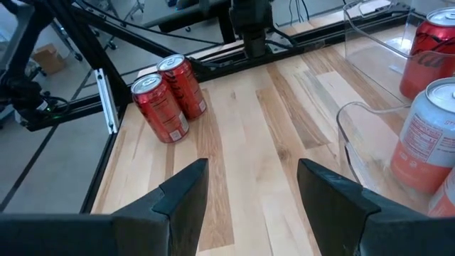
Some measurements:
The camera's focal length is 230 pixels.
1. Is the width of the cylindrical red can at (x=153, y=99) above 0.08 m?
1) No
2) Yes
1)
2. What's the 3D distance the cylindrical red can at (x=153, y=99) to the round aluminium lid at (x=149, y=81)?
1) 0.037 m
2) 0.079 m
1)
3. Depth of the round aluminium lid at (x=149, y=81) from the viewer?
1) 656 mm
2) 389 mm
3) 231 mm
2)
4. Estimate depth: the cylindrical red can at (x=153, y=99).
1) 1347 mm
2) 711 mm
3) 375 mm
3)
